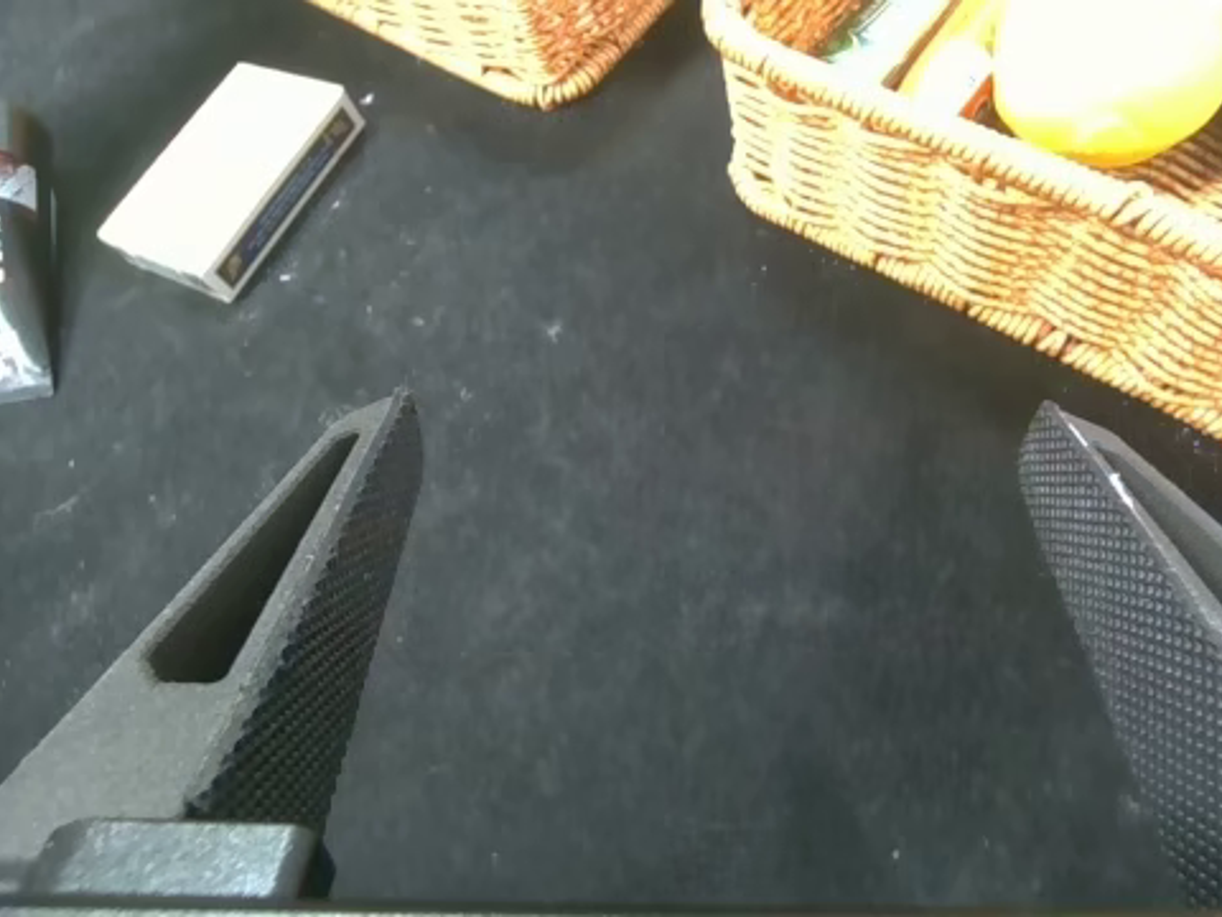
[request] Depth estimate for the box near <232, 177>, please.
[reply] 31.4 cm
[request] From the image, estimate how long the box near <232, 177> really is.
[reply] 9.7 cm
